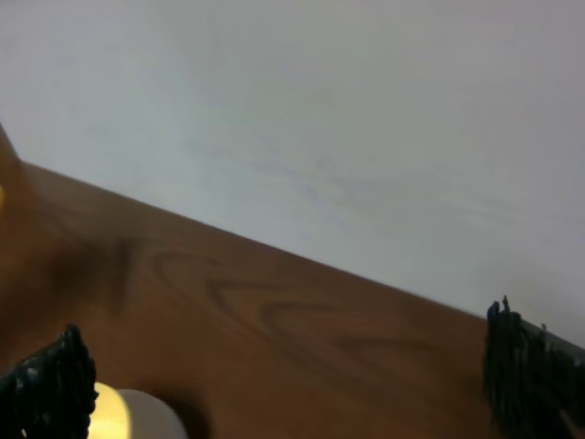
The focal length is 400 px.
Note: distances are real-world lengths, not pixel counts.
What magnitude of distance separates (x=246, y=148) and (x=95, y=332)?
31.6 centimetres

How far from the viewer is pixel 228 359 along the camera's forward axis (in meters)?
0.460

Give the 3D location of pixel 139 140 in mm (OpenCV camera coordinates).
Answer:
(-249, -128, 633)

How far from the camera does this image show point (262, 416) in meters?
0.401

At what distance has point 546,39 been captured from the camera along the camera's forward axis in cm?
29.5

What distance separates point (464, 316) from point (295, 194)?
0.250m

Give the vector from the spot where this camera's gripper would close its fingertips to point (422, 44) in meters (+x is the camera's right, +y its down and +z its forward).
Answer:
(0.114, -0.184, 0.244)

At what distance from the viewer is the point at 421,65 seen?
0.348 metres

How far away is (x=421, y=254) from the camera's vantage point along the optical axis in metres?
0.461

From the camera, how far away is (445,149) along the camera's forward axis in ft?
1.238

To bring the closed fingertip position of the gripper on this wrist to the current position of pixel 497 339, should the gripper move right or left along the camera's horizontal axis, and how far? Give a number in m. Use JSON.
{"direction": "right", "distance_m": 0.048}

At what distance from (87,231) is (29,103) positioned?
0.955 feet

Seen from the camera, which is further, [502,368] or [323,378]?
[323,378]

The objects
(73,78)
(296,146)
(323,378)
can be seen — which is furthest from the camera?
(73,78)

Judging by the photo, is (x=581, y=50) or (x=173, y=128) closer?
(x=581, y=50)

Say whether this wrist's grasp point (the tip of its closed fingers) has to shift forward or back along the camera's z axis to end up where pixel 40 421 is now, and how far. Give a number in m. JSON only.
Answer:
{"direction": "back", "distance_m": 0.018}

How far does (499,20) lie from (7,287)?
72.9 cm

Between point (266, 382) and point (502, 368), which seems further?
point (266, 382)

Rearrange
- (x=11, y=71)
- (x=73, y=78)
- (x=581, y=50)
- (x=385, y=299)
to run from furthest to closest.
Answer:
(x=11, y=71) → (x=73, y=78) → (x=385, y=299) → (x=581, y=50)

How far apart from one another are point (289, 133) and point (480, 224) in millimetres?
227

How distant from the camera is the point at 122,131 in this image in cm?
64.1

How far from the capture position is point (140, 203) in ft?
2.513

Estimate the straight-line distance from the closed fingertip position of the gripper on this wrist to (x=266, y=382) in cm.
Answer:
36.7

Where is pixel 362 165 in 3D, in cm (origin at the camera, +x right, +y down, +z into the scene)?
(7.6, -5.9, 43.3)

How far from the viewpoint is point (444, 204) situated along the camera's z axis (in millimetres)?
410

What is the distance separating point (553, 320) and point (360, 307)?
205 mm

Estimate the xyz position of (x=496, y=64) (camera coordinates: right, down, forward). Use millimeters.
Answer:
(163, -124, 319)
